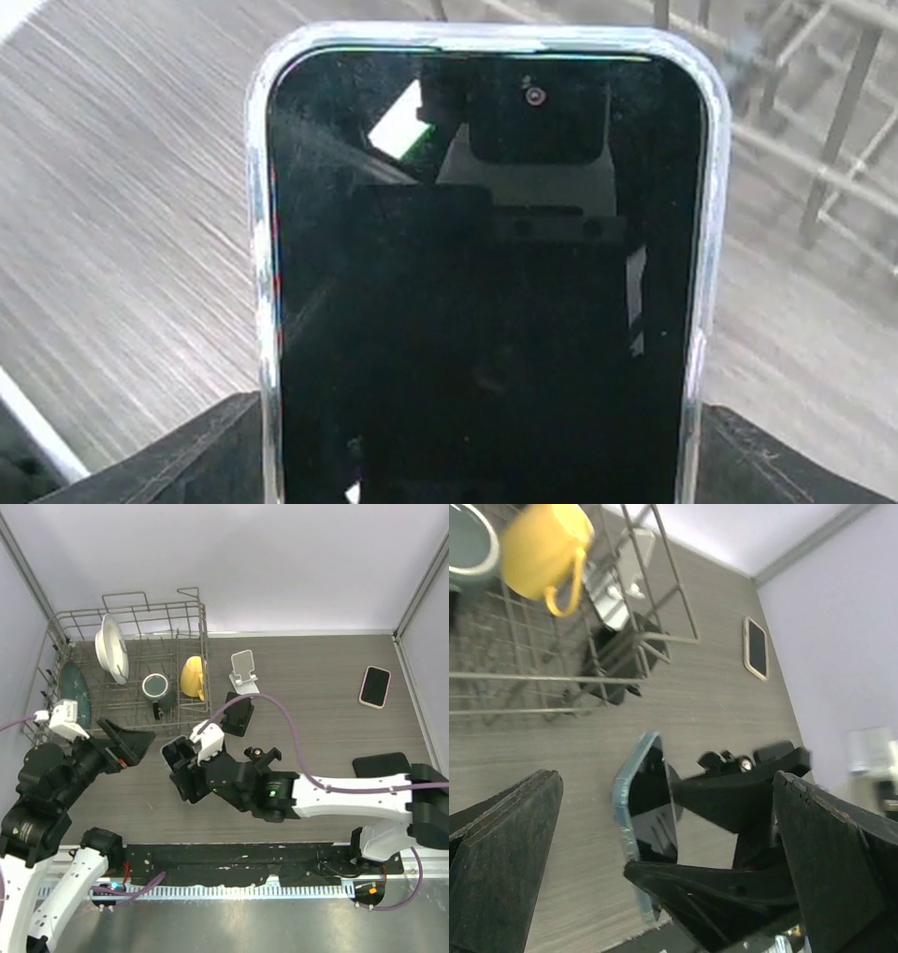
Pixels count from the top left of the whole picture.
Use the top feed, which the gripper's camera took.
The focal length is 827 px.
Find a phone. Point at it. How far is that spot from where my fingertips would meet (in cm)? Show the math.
Where the fingertips would meet: pixel (477, 430), depth ≈ 14.9 cm
Phone: pixel (484, 419), depth ≈ 13.9 cm
Forward = object depth - fingertip depth = 13.9 - 14.9 = -1.0 cm
Right of the fingertips ≈ 0.1 cm
Down from the fingertips ≈ -0.3 cm
Straight-line distance = √(forward² + right² + down²) = √((-1.0)² + 0.1² + (-0.3)²) = 1.0 cm
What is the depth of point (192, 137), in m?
0.421
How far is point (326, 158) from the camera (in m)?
0.129
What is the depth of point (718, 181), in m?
0.128
